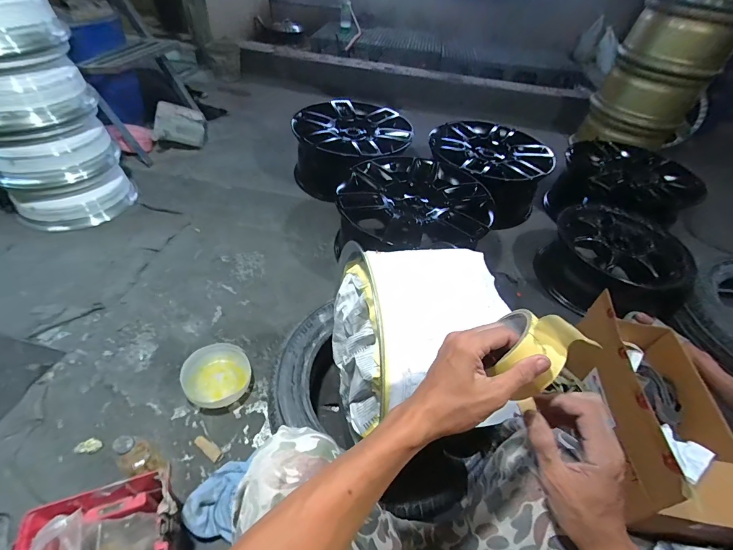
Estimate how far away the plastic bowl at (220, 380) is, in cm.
87.3
